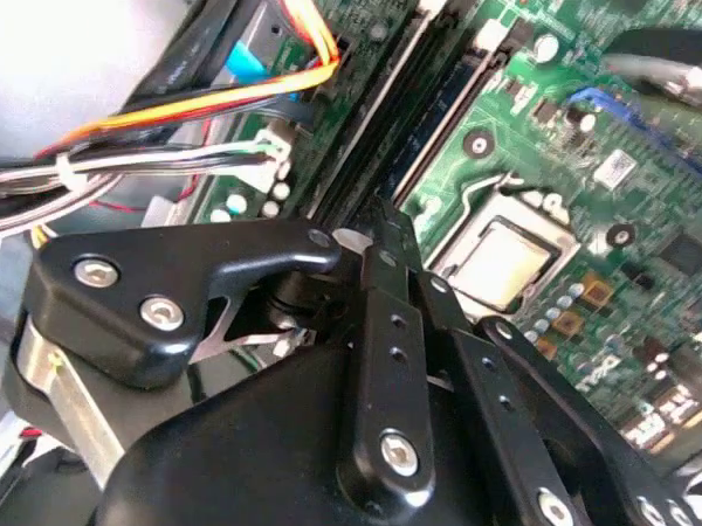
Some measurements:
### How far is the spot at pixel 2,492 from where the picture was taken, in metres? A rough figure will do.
Around 0.18 m

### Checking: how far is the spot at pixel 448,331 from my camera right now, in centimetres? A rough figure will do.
Around 10 cm

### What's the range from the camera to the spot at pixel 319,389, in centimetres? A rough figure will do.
Around 8 cm

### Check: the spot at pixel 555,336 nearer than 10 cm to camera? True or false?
False

